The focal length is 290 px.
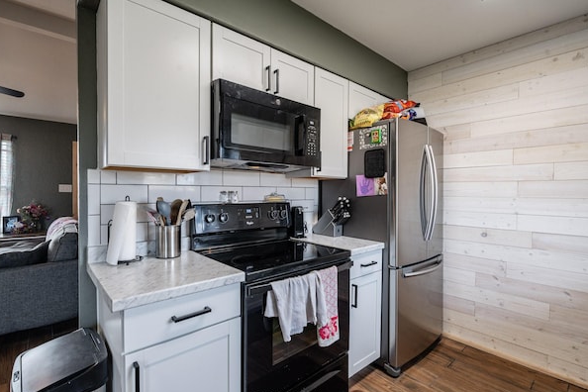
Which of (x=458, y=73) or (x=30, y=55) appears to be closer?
(x=458, y=73)

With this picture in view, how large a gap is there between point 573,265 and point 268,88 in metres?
2.29

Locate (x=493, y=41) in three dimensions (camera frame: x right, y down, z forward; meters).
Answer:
(1.54, -1.20, 2.27)

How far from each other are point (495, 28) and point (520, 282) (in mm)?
1855

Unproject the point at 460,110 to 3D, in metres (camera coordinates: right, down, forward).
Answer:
(1.41, -0.72, 2.48)

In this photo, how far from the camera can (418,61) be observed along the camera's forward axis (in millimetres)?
2638

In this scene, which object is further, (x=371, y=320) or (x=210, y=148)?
(x=371, y=320)

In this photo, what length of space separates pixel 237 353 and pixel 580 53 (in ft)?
9.10

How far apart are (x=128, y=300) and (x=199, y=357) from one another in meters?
0.38

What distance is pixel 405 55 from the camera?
254 cm

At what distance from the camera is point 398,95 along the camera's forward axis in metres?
2.76

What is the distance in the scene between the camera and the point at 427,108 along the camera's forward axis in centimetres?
270

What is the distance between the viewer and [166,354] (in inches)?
41.3

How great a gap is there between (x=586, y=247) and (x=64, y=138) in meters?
7.48

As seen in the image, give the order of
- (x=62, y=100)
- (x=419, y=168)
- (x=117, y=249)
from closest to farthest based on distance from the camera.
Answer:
(x=117, y=249)
(x=419, y=168)
(x=62, y=100)

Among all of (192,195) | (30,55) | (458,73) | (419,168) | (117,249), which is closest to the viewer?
(117,249)

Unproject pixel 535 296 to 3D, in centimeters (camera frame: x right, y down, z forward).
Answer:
(172, 72, 210)

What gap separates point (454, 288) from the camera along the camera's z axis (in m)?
2.49

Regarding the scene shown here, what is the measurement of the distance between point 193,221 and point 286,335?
2.69 ft

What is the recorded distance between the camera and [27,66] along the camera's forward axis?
330 cm

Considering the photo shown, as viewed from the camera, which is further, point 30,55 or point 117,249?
point 30,55

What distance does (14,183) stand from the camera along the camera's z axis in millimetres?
5126

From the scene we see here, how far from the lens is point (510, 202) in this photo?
2204 mm
